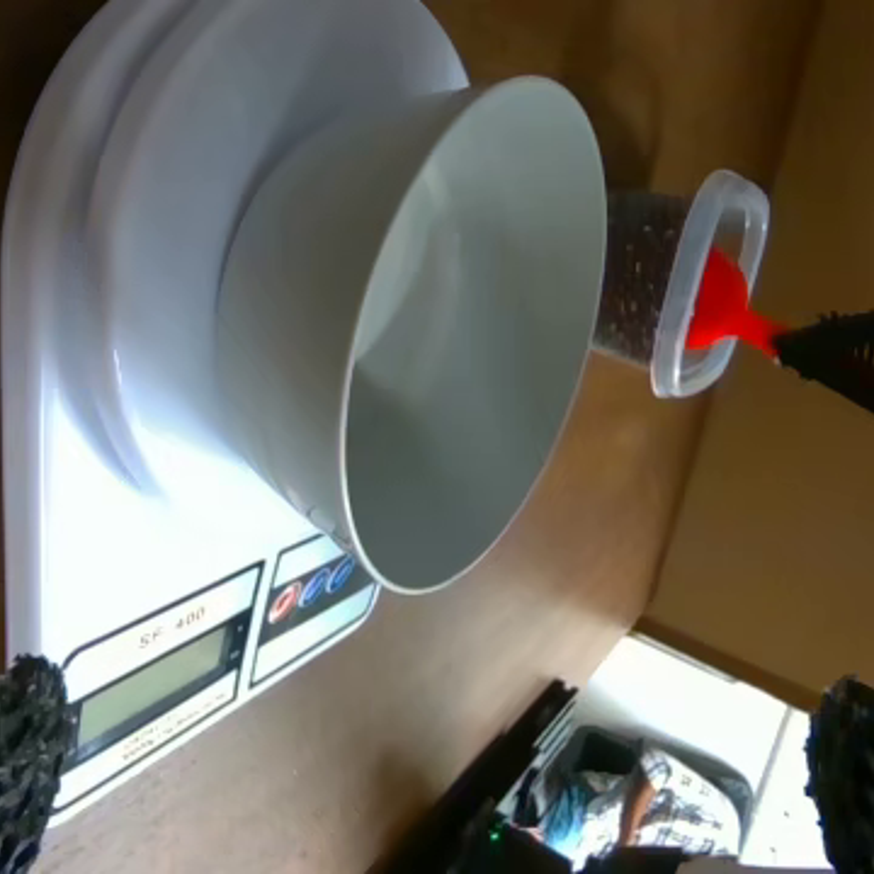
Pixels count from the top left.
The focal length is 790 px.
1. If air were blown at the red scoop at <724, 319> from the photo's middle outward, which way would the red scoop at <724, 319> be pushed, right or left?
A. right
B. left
A
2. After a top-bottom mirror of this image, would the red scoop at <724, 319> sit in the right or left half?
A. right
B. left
A
